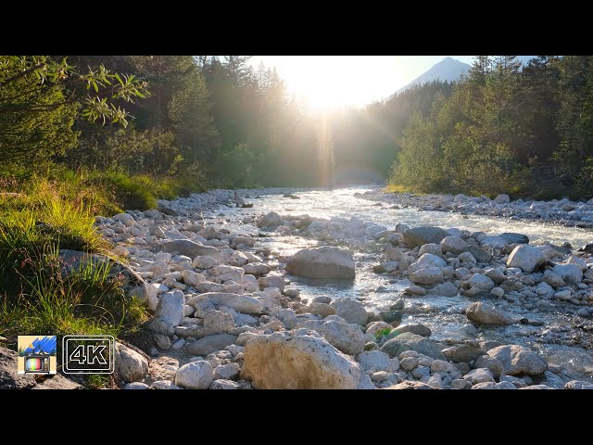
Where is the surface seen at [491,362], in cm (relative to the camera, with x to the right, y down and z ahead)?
(167, 120, 353)

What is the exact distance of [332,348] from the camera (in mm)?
2748

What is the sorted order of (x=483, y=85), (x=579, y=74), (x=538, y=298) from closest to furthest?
(x=538, y=298)
(x=579, y=74)
(x=483, y=85)

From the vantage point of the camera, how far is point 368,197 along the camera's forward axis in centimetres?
3119

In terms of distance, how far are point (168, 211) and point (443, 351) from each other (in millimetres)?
10765

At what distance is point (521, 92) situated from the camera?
100 feet

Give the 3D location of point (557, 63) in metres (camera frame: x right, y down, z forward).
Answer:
(18.12, -11.04, 28.67)

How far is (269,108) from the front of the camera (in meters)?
52.7

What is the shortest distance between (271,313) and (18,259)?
2.50m

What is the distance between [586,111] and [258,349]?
1097 inches

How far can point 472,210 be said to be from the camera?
18.4 meters

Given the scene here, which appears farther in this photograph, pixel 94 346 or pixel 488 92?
pixel 488 92

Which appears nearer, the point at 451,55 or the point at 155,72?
the point at 451,55

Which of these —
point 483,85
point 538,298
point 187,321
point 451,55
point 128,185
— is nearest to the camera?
point 451,55

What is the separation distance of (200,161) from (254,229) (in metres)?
24.9

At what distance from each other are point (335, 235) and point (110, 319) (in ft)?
28.1

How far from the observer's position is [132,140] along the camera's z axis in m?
18.5

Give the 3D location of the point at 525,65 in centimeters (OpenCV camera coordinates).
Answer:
(1962, -1344, 3531)

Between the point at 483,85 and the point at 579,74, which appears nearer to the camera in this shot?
the point at 579,74

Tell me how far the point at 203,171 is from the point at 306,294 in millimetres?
27138

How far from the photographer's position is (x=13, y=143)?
685cm

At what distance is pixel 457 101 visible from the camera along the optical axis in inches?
1528

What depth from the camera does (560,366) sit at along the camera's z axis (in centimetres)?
388
